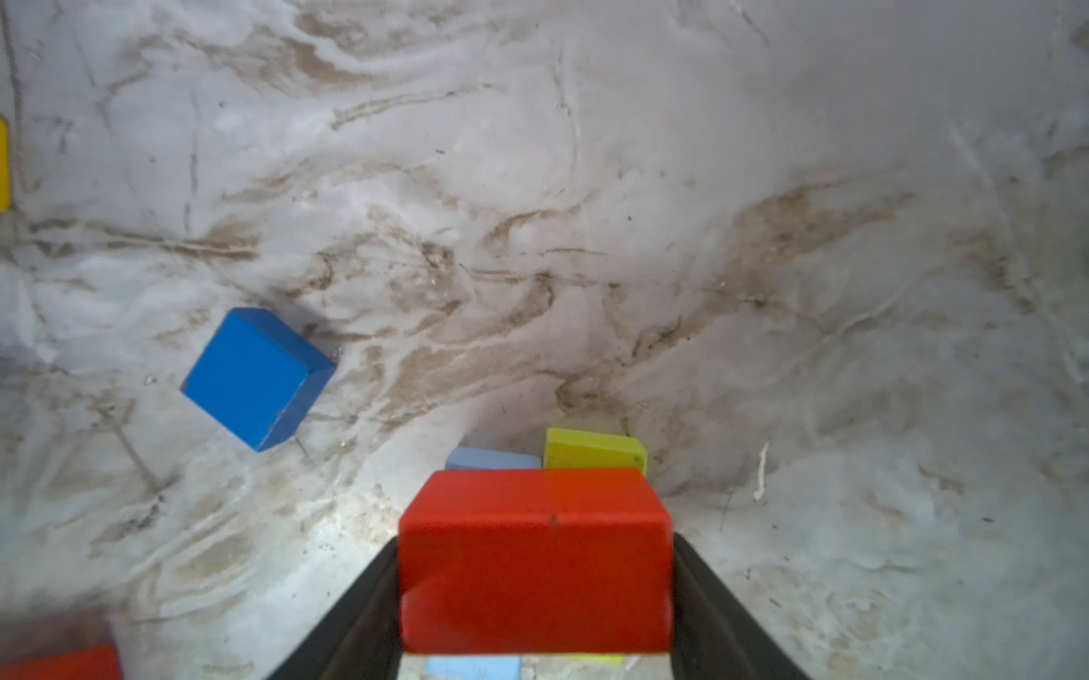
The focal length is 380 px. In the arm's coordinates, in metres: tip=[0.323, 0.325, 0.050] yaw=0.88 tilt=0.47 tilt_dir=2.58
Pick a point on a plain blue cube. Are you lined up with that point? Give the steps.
Plain blue cube: at (258, 376)
Spot straight below the gripper: (531, 554)
Offset right in the picture ≈ -0.082 m
Offset up in the picture ≈ 0.040 m
Picture right, in the arm's axes = (cos(yaw), sin(yaw)) = (cos(0.88), sin(0.88)) = (0.637, 0.771)
Picture up, in the arm's axes = (-sin(yaw), cos(yaw)) = (-0.771, 0.637)
Move = offset right · picture right + offset up · picture up = -0.082 · (0.637, 0.771) + 0.040 · (-0.771, 0.637) = (-0.083, -0.038) m
New position = tip + move = (0.323, 0.325) + (-0.083, -0.038) = (0.240, 0.287) m
Length of the move = √((-0.083)² + (-0.038)²) = 0.091 m
Lined up (within 0.02 m)? 0.091 ≥ 0.02, so no
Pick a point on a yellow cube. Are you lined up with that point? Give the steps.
Yellow cube: at (572, 447)
Spot straight below the gripper: (531, 554)
Offset right in the picture ≈ 0.011 m
Offset up in the picture ≈ 0.020 m
Picture right, in the arm's axes = (cos(yaw), sin(yaw)) = (cos(0.88), sin(0.88)) = (0.637, 0.771)
Picture up, in the arm's axes = (-sin(yaw), cos(yaw)) = (-0.771, 0.637)
Move = offset right · picture right + offset up · picture up = 0.011 · (0.637, 0.771) + 0.020 · (-0.771, 0.637) = (-0.008, 0.021) m
New position = tip + move = (0.323, 0.325) + (-0.008, 0.021) = (0.315, 0.346) m
Length of the move = √((-0.008)² + 0.021²) = 0.022 m
Lined up (within 0.02 m)? 0.022 ≥ 0.02, so no
